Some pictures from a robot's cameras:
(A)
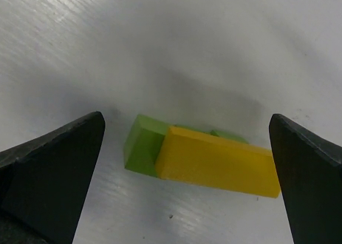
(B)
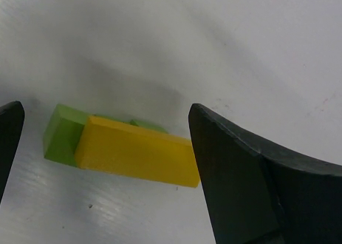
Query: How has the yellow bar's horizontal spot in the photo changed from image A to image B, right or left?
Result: left
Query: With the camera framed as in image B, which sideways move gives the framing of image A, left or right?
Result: left
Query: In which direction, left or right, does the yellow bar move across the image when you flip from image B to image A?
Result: right
